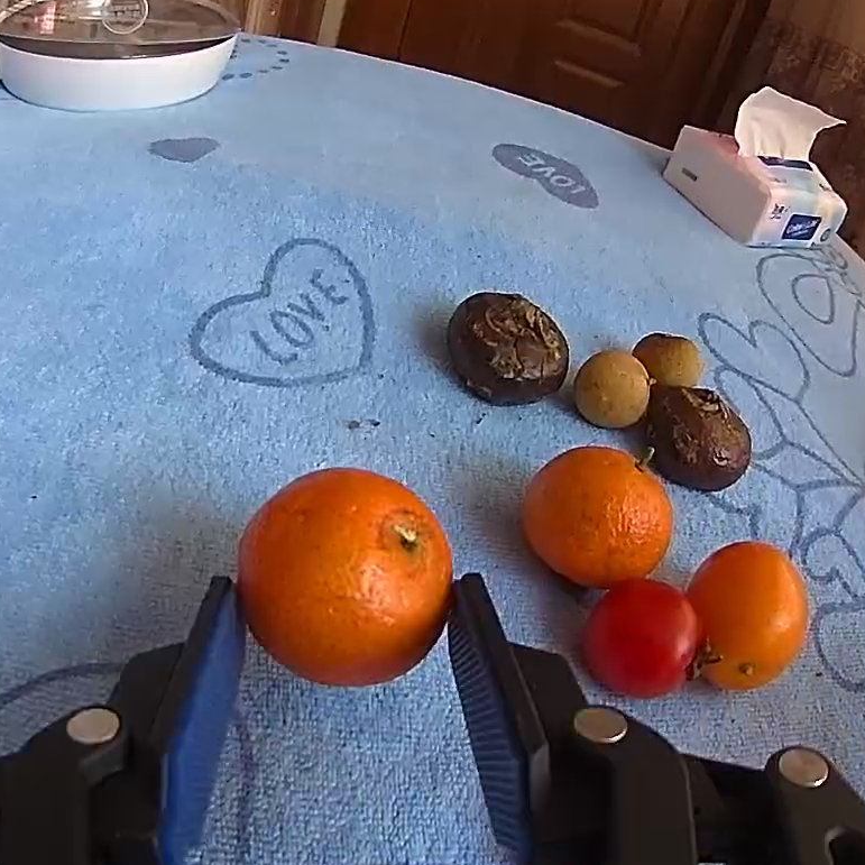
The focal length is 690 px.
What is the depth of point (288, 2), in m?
1.053
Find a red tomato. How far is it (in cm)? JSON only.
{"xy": [643, 636], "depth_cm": 14.0}
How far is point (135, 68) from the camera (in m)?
0.311
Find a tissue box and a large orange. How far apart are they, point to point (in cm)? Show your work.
Tissue box: at (761, 201), depth ≈ 37.2 cm
Large orange: at (343, 570), depth ≈ 10.7 cm
Gap across the image ≈ 31.5 cm
Depth gap = 37.2 − 10.7 = 26.5 cm
Distance = √(gap across the image² + depth gap²) = √(31.5² + 26.5²) = 41.2 cm
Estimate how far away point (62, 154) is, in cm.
27.1
